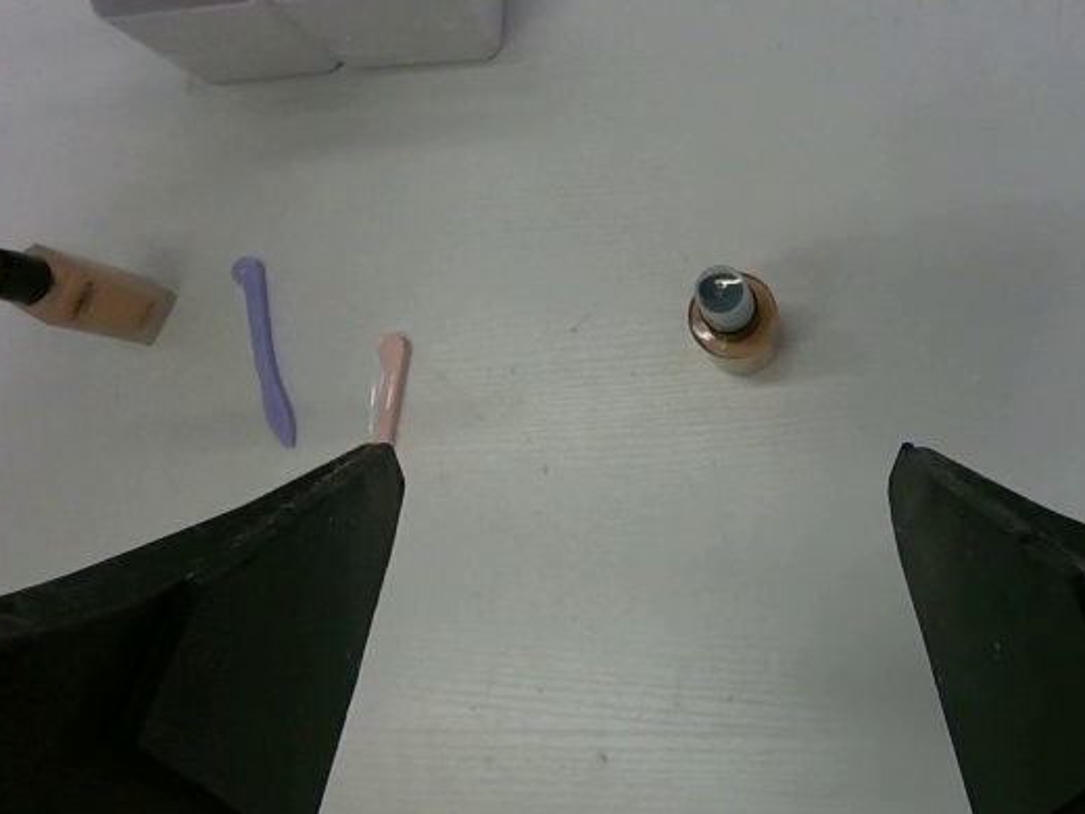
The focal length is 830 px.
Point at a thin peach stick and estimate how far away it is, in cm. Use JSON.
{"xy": [391, 385], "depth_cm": 41.3}
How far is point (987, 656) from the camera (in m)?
0.105
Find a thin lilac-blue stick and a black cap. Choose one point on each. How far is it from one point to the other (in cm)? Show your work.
Thin lilac-blue stick: at (263, 374), depth ≈ 42.6 cm
Black cap: at (11, 276), depth ≈ 36.7 cm
Difference in the image plane ≈ 9.9 cm
Depth difference = 42.6 - 36.7 = 5.9 cm
Straight-line distance = √(difference in the image plane² + depth difference²) = √(9.9² + 5.9²) = 11.5 cm
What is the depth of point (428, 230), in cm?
42.3
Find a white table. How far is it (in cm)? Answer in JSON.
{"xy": [1023, 101], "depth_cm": 37.4}
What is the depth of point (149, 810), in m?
0.077
